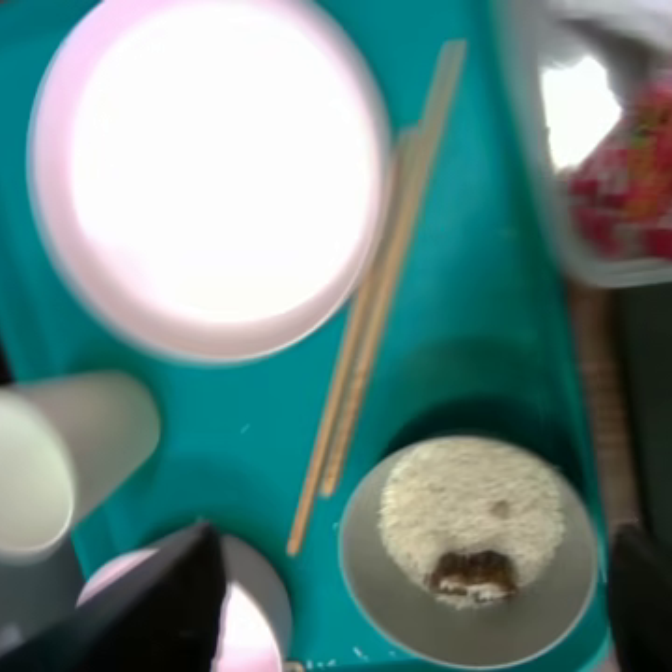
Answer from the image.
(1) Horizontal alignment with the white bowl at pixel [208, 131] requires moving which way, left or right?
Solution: The white bowl at pixel [208, 131] lies to the gripper's left.
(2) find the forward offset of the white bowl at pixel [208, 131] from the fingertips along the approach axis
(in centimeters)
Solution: The white bowl at pixel [208, 131] lies ahead of the gripper tips, along the gripper axis, by 25.1 centimeters.
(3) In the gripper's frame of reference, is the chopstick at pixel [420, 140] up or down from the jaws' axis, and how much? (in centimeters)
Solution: The up/down move of the end effector in its own frame that lines it up with the chopstick at pixel [420, 140] is 3.4 centimeters up.
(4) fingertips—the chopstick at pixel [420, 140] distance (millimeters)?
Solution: The chopstick at pixel [420, 140] is located 235 millimeters from the end effector's fingertips.
